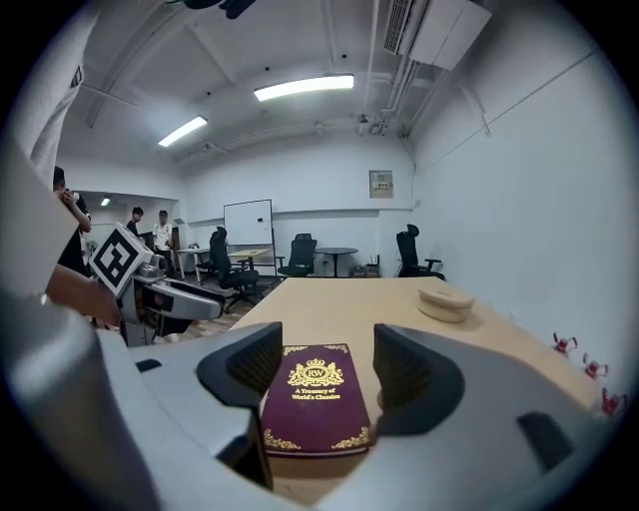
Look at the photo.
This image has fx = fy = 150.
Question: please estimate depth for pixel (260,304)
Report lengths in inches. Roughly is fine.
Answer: Looks like 23 inches.

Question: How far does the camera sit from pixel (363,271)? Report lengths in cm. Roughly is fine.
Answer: I'd estimate 270 centimetres.

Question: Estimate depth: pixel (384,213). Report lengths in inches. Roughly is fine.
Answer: I'd say 107 inches.

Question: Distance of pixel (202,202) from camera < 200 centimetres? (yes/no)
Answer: No.

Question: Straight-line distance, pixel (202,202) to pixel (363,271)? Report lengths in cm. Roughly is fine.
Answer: approx 428 centimetres

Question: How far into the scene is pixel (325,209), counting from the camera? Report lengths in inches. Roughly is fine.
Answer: 111 inches or so.

